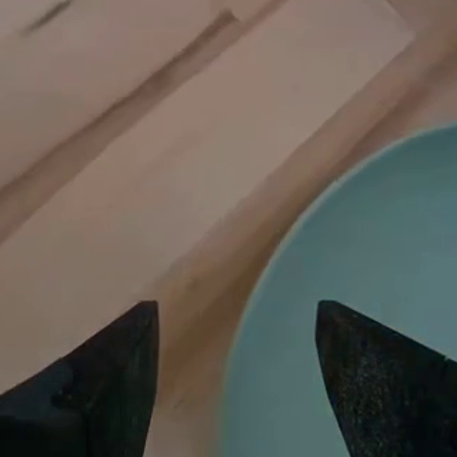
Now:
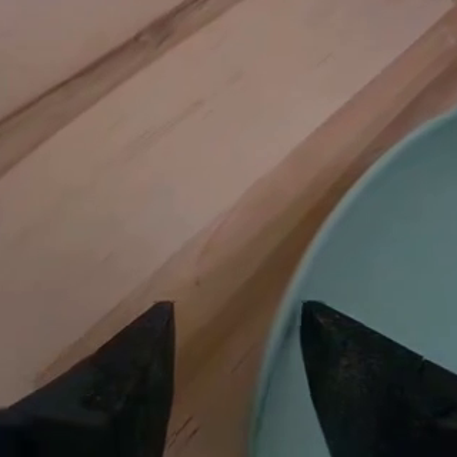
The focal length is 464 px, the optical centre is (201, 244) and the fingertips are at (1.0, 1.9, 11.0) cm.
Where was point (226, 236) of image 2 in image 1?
[215, 245]
